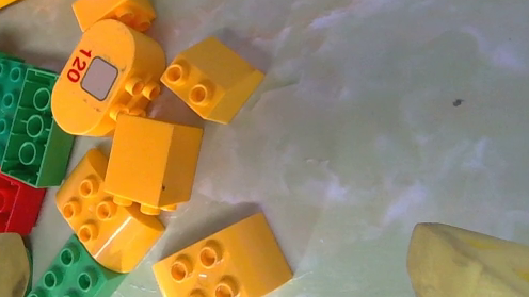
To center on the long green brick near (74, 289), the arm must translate left.
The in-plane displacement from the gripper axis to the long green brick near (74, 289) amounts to 7 cm left and 11 cm down.
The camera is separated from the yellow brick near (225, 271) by 18 cm.
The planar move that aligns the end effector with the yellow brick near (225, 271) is 1 cm right and 8 cm down.
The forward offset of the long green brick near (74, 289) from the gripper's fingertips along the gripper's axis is 8 cm.
